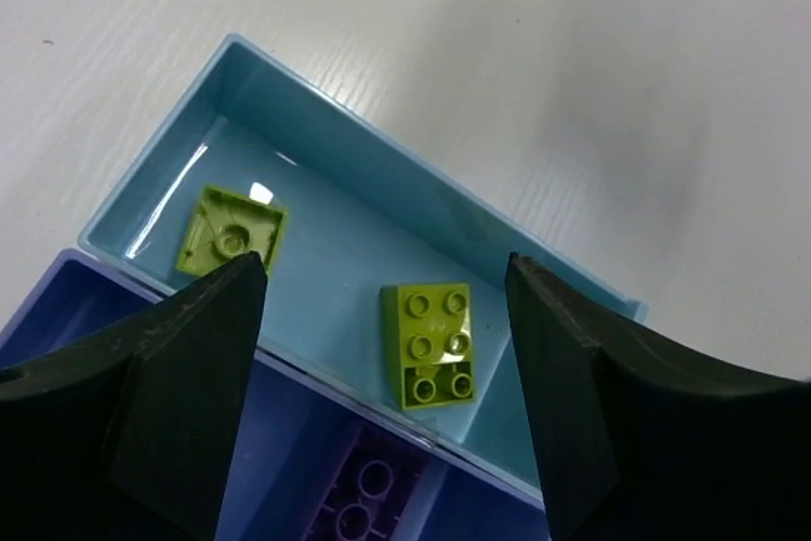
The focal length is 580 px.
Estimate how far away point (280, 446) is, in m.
0.218
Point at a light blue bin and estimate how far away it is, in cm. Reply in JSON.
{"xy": [378, 220], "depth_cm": 24.5}
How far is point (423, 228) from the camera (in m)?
0.233
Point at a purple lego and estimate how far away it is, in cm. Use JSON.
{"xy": [359, 512], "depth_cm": 20.9}
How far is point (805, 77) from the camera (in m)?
0.366
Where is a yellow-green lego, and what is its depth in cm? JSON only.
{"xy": [427, 319], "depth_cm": 22.7}
